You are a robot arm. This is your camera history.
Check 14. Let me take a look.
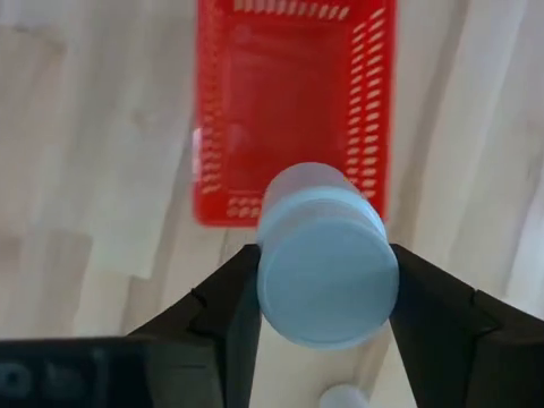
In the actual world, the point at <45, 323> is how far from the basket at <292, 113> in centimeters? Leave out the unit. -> 23.0
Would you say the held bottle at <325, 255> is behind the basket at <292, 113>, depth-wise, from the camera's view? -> Nope.
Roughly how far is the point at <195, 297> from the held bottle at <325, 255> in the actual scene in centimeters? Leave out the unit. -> 3.2
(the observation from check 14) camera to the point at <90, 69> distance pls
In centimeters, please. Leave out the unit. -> 25.3
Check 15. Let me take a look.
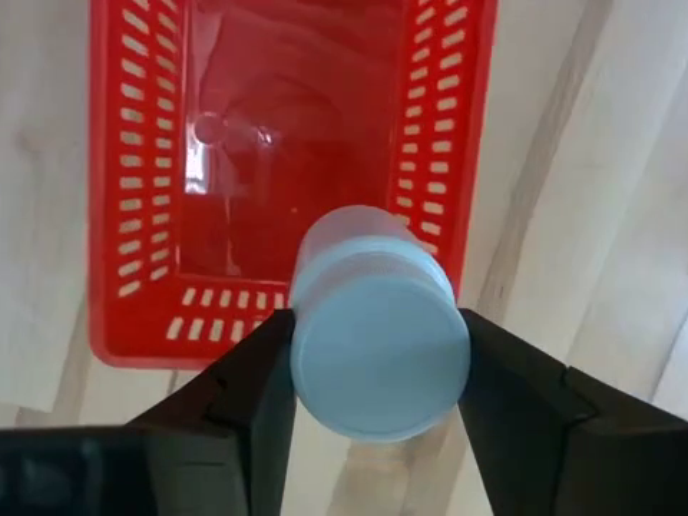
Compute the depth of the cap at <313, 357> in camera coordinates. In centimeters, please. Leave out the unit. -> 8.9
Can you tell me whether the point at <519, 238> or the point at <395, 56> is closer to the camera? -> point at <395, 56>
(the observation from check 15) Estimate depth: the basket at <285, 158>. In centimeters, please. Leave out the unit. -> 18.9
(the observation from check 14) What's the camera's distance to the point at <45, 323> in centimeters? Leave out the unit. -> 27.1
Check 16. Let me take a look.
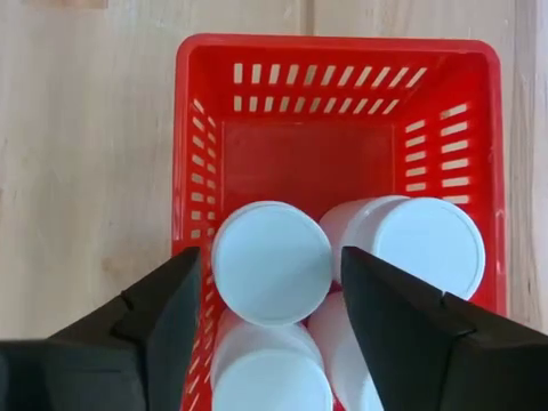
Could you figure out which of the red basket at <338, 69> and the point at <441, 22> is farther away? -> point at <441, 22>
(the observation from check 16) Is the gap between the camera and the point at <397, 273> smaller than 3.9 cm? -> Nope.
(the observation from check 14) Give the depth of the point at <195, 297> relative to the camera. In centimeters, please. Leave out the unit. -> 7.4
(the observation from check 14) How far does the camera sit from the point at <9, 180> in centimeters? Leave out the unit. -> 25.8
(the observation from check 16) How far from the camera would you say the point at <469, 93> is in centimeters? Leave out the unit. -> 14.0
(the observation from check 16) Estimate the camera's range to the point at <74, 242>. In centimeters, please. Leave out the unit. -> 17.3
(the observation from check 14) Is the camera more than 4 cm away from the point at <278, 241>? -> Yep.
